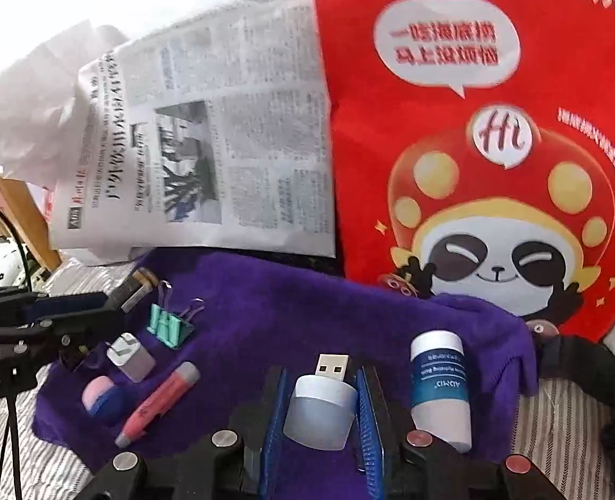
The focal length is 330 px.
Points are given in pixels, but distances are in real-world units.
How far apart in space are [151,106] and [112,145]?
60mm

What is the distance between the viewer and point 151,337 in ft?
0.864

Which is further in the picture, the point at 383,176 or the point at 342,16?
the point at 383,176

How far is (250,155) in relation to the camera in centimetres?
22.6

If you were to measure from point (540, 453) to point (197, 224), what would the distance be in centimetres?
31.8

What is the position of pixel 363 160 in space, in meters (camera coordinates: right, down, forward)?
(0.034, -0.055, 0.193)

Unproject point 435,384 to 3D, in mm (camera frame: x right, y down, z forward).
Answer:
(73, 75, 164)

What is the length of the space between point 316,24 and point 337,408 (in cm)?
19.1

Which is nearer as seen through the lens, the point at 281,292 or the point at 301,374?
the point at 301,374

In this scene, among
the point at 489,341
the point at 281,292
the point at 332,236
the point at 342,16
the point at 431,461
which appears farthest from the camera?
the point at 281,292

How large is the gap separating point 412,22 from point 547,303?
0.194 m

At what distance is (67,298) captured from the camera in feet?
0.520

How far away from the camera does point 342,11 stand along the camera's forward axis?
0.138 meters

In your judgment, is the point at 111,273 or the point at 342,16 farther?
the point at 111,273

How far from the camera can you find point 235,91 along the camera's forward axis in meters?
0.202

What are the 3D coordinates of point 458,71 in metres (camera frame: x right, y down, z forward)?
(0.074, -0.093, 0.135)

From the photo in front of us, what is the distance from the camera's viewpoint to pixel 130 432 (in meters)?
0.185

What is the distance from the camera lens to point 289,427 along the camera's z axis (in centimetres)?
10.1

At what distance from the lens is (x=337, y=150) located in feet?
0.648

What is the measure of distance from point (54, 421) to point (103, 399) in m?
0.050

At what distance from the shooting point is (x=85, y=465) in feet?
0.490

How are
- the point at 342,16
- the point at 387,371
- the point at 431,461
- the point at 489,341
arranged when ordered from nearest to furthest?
the point at 431,461 < the point at 342,16 < the point at 489,341 < the point at 387,371

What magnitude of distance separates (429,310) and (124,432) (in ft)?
0.779
